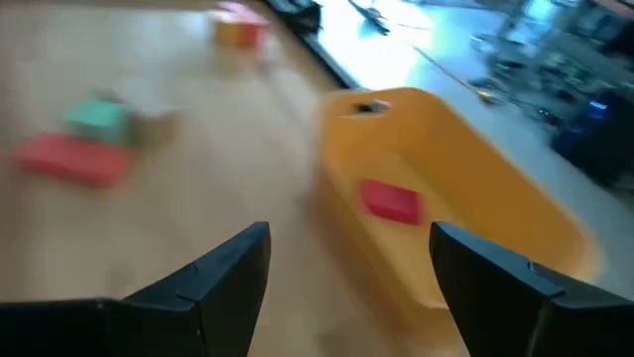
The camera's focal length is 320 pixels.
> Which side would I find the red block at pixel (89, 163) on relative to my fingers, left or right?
Left
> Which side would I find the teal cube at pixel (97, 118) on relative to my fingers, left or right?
Left
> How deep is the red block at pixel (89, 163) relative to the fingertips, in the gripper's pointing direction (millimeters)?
Roughly 127 mm
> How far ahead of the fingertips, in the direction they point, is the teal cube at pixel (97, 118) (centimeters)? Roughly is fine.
Roughly 15 cm
